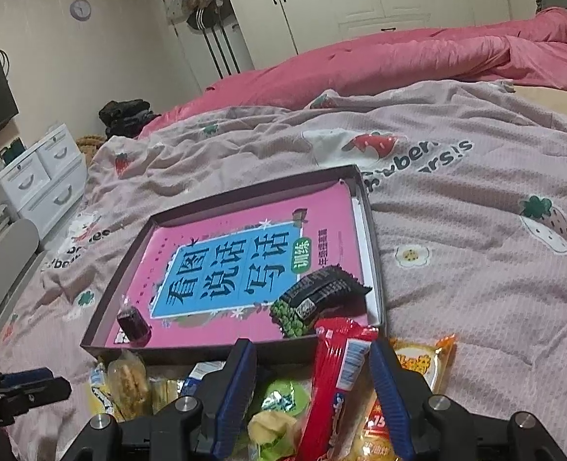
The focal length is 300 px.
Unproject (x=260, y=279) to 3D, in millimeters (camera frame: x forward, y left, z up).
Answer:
(284, 22, -46)

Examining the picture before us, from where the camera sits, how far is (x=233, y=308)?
0.869 feet

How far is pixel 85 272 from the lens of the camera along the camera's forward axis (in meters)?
0.397

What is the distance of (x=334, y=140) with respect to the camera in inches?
16.62

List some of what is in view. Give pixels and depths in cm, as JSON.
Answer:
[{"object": "orange packet", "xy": [372, 448], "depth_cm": 12.0}, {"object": "red wrapper", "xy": [331, 410], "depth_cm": 13.9}]

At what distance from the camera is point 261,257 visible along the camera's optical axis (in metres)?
0.309

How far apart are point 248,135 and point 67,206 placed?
1.266 meters

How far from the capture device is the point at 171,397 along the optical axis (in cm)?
19.0

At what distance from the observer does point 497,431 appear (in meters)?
0.052

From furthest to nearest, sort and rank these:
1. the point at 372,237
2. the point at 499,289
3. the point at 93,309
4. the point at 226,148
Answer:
the point at 226,148 → the point at 93,309 → the point at 372,237 → the point at 499,289

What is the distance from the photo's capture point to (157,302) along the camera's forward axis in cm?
31.0

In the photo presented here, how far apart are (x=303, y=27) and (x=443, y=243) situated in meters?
2.559

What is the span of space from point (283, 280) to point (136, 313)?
15.0 cm

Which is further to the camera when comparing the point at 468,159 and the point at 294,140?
the point at 294,140

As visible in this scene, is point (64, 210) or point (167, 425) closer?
point (167, 425)

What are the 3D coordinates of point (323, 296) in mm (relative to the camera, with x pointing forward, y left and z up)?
(208, -28, -47)

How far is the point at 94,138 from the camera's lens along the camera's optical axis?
1549mm

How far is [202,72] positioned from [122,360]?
351.9cm
